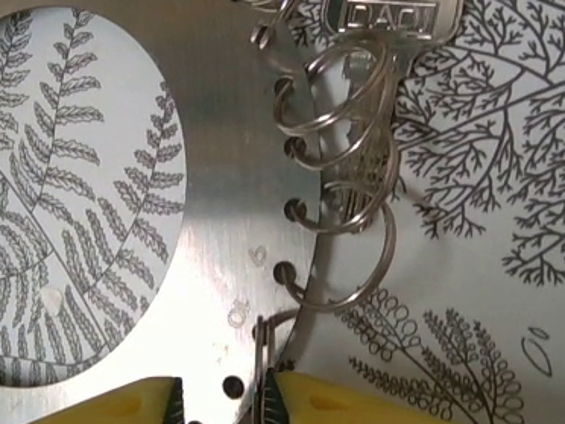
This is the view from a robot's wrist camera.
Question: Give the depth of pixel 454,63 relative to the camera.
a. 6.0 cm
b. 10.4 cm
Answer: b.

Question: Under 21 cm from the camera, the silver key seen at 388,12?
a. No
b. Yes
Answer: b.

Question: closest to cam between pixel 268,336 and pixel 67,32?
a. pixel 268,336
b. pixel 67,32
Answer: a.

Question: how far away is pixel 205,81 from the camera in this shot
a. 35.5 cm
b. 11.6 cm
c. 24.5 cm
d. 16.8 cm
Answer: b.

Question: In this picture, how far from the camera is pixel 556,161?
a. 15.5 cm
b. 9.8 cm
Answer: b.

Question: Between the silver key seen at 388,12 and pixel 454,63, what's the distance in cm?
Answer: 1.5 cm

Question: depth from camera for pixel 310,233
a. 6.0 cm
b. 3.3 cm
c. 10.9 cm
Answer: c.

